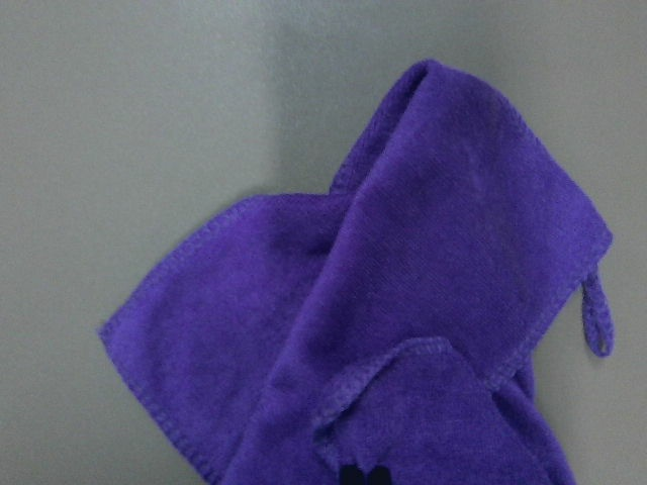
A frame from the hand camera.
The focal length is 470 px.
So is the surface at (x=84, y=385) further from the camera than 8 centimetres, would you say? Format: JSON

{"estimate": true}

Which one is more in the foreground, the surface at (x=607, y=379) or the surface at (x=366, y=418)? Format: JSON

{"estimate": "surface at (x=366, y=418)"}

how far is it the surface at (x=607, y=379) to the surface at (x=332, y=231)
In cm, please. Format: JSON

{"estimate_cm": 12.5}

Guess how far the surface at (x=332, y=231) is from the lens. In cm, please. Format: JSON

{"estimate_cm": 17.1}

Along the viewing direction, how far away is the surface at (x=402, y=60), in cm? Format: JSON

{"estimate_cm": 18.5}

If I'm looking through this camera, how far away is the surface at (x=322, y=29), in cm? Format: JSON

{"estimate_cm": 18.4}

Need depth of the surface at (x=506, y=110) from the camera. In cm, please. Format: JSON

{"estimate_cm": 17.6}

